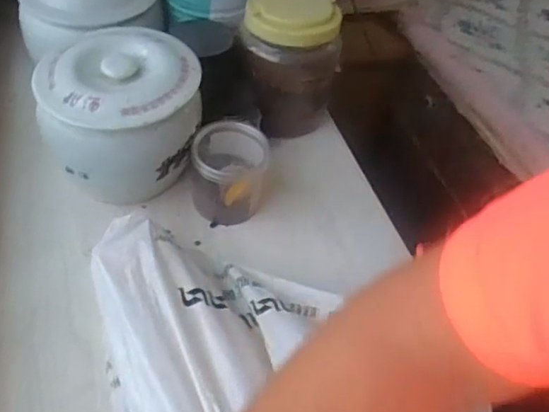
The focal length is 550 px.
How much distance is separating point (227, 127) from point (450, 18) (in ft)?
3.560

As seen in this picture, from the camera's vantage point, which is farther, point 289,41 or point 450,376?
point 289,41

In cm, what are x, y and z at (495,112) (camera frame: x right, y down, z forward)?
(50.1, -21.4, 129.3)

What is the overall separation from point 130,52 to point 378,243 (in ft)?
1.156

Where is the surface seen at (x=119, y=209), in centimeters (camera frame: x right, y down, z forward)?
(-18.2, 0.4, 63.0)

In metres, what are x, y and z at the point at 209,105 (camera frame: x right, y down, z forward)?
(-0.083, -0.127, 0.680)

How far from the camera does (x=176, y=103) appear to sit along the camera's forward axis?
0.539 meters

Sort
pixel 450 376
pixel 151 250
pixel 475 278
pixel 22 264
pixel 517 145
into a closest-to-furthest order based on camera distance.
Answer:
pixel 475 278, pixel 450 376, pixel 151 250, pixel 22 264, pixel 517 145

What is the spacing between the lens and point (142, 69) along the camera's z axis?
1.878ft

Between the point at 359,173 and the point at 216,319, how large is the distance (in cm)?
29.5

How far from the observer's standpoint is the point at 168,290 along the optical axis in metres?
0.485

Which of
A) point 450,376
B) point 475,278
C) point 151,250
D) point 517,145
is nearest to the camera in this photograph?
point 475,278

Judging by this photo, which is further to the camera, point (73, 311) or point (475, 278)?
point (73, 311)

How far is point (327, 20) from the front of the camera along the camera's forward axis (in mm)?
641

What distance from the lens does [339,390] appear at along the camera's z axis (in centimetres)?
29.1

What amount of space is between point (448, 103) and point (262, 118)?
2.481 ft

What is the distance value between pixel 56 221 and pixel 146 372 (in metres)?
0.241

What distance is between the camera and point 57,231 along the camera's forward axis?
1.977 ft

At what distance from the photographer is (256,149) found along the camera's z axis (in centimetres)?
63.4

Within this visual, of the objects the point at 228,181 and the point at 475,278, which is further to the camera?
the point at 228,181

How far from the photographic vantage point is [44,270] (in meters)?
0.569

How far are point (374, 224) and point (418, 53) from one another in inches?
34.59

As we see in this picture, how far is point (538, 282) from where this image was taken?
241 millimetres
